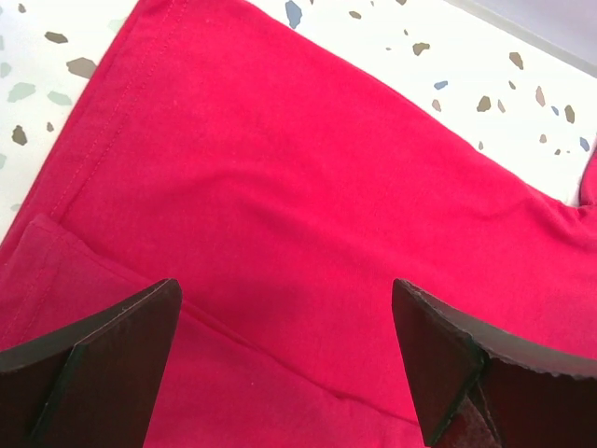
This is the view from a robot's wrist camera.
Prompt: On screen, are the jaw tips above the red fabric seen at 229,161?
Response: no

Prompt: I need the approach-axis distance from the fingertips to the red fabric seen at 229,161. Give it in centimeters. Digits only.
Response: 10

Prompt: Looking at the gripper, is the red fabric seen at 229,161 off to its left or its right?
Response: left

